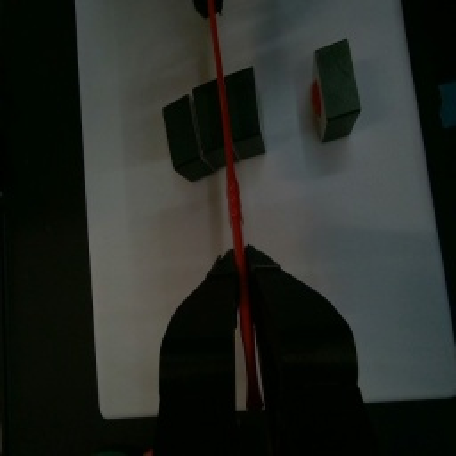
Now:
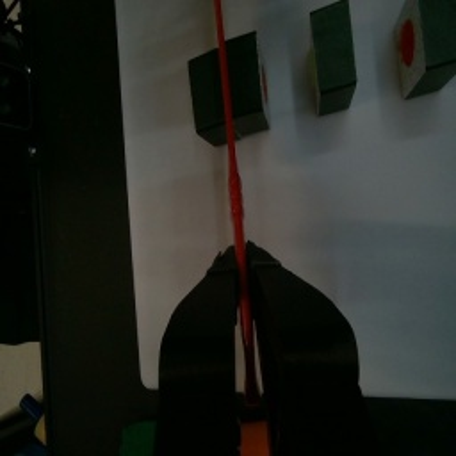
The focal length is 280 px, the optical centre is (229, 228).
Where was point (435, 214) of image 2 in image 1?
[353, 239]
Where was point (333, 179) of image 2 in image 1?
[269, 215]
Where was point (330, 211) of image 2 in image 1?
[267, 243]
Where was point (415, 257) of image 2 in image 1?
[340, 278]
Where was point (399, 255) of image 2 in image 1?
[327, 277]
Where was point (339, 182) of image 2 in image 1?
[274, 217]
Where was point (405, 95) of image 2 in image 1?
[321, 142]
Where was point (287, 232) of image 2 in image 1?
hidden
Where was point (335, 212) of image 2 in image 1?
[272, 244]
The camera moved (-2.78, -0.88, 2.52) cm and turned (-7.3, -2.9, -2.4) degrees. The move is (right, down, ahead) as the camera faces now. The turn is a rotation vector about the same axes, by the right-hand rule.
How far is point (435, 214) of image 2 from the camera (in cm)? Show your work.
In image 1: (353, 239)
Lens distortion: small
With the camera's turn undone = (353, 239) rotated by (7.3, 2.9, 2.4) degrees = (371, 209)
Parallax in x = 371 - 435 = -64 px
Pixels from centre = 371 - 229 = 142 px
Depth = (focal length * move right - pixels from centre * move ahead) / parallax = (280 * (-2.78) - 142 * 2.52) / (-64) = (-778.4 - 357.84) / (-64) = -1136.24 / (-64) = 17.8 cm
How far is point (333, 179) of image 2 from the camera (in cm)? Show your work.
In image 1: (269, 215)
Lens distortion: small, but non-square pixels can throw off triangulation
Depth: about 18.8 cm
